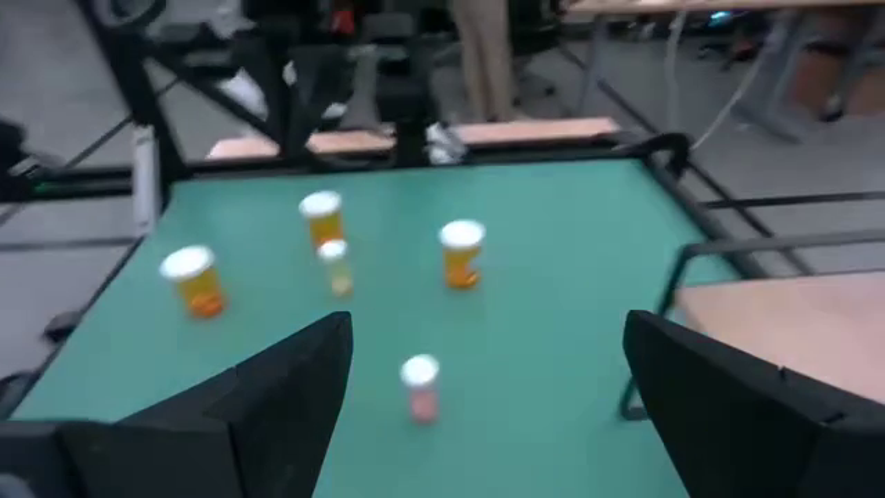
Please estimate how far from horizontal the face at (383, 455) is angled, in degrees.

0

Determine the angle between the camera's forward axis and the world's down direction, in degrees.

50

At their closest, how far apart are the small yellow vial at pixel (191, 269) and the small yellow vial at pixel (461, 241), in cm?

23.2

